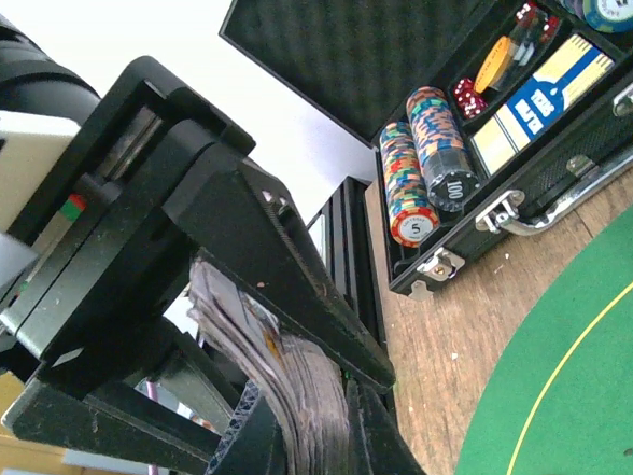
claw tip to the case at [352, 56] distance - 0.414 meters.
